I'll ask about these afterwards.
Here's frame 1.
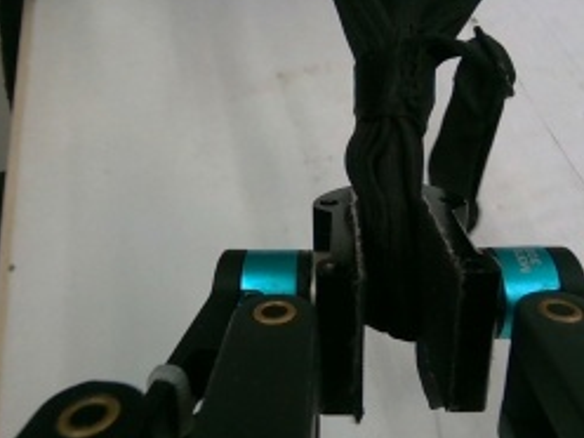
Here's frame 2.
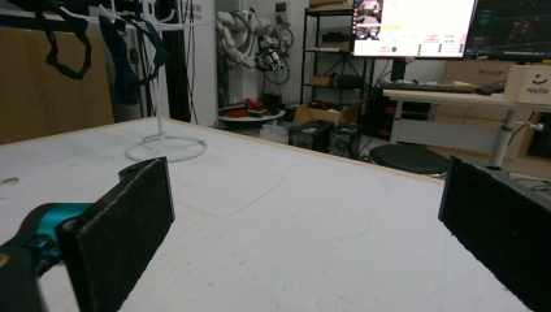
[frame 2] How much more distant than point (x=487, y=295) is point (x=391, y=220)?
9.5 cm
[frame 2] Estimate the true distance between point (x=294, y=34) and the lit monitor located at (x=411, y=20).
198.9 cm
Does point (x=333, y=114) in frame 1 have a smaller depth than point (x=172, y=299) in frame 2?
no
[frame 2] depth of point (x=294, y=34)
331.0 cm
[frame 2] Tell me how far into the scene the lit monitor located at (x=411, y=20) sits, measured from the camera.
151.6 cm
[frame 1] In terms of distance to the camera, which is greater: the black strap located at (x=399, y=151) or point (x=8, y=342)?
point (x=8, y=342)
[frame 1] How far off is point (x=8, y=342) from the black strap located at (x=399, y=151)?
19.8 cm
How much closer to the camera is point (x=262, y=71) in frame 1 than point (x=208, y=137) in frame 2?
29.9 cm
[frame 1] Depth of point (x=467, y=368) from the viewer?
7.3 cm
